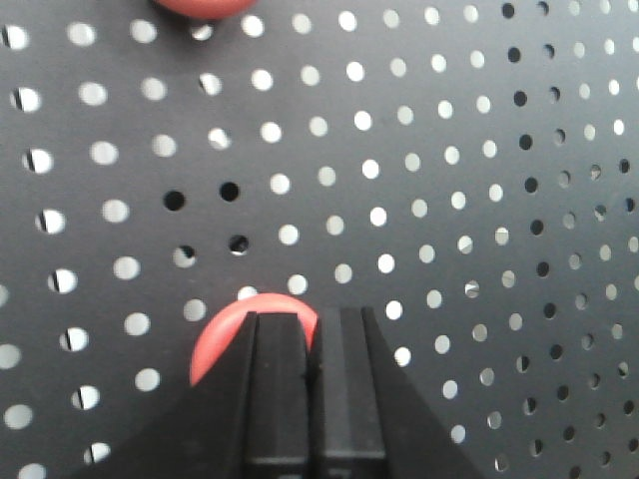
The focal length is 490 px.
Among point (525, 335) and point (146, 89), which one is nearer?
point (146, 89)

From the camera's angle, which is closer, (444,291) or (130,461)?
(130,461)

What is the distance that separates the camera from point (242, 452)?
0.069 meters

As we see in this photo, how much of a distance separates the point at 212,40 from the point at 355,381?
0.113 m

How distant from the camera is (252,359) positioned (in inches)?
3.66

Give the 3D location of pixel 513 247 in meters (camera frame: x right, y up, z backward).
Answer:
(0.078, -0.011, -0.190)

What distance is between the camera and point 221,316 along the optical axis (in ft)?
0.446

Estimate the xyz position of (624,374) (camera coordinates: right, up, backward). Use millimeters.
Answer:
(133, -65, -208)

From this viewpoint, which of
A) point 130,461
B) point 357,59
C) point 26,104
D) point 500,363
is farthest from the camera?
point 500,363

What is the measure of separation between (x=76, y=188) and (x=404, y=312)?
11.2 centimetres

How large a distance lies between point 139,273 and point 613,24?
0.209m

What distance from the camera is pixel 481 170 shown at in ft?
0.606

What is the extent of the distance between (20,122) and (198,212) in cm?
5.3

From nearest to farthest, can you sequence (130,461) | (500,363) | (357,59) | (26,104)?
1. (130,461)
2. (26,104)
3. (357,59)
4. (500,363)

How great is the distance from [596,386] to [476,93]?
0.128 m

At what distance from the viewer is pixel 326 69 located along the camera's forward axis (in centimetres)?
16.3

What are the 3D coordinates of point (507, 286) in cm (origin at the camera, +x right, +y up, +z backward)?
(7.6, -2.6, -18.9)

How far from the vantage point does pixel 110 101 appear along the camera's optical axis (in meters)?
0.142

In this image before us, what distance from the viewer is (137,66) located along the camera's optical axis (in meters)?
0.145

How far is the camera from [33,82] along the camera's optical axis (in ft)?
0.447

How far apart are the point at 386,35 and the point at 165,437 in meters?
0.146

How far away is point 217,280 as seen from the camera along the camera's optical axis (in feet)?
0.502

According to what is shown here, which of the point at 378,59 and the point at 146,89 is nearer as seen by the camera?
the point at 146,89
